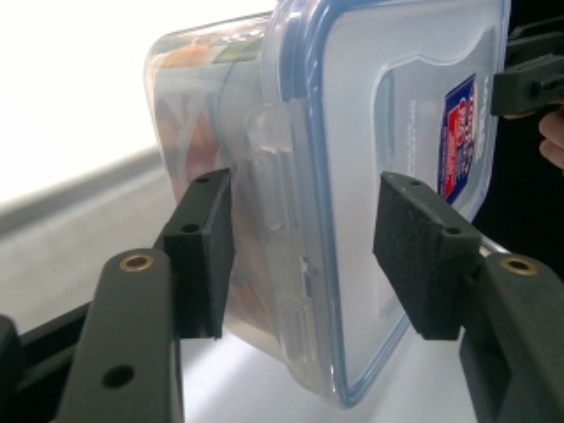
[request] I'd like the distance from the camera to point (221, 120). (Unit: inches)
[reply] 5.0 inches
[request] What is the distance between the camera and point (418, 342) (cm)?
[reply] 39.7 centimetres
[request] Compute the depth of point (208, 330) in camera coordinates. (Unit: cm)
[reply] 8.8 centimetres
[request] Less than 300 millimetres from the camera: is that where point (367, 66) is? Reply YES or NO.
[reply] YES
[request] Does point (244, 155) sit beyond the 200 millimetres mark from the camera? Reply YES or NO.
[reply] NO
